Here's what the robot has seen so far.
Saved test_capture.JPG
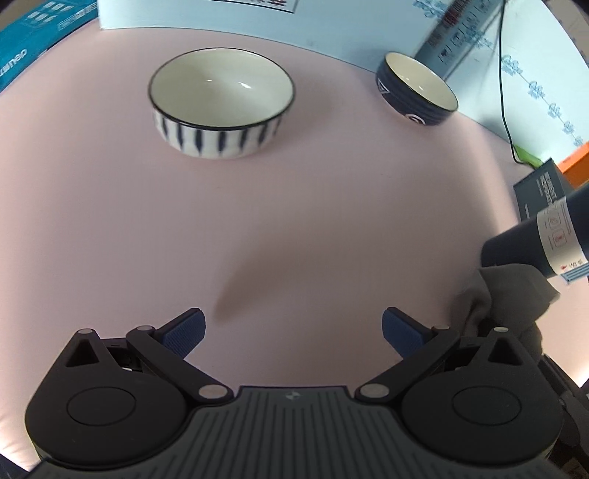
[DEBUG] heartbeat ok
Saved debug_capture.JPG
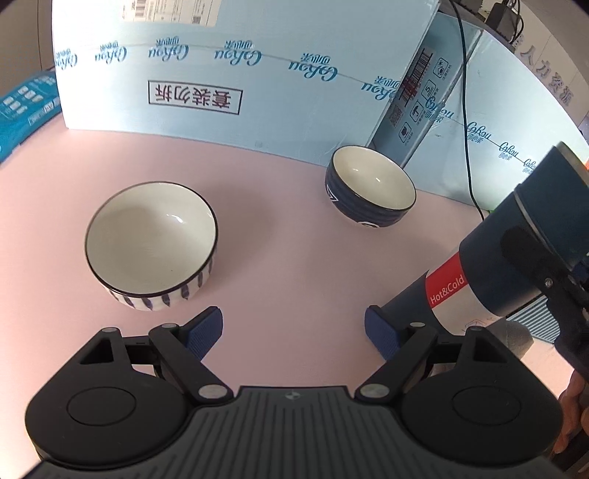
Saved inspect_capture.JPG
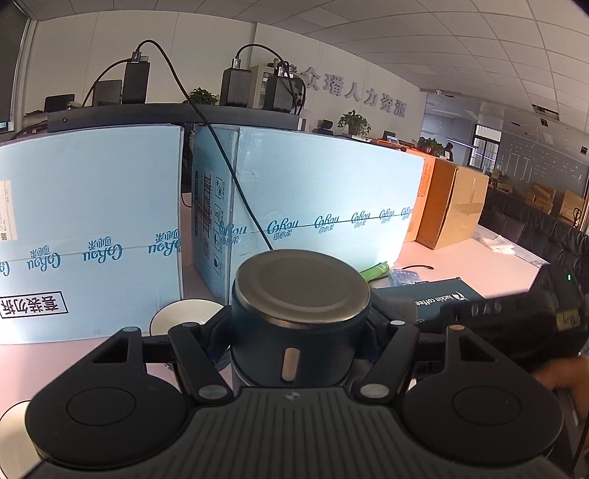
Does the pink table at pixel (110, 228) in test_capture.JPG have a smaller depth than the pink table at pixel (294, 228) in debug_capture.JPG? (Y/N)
Y.

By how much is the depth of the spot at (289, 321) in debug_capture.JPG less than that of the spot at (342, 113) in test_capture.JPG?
0.04 m.

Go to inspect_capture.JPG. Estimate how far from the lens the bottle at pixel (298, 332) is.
0.09 m.

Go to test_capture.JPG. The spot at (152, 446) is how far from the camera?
0.04 m.

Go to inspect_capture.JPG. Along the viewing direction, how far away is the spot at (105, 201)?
0.24 m.

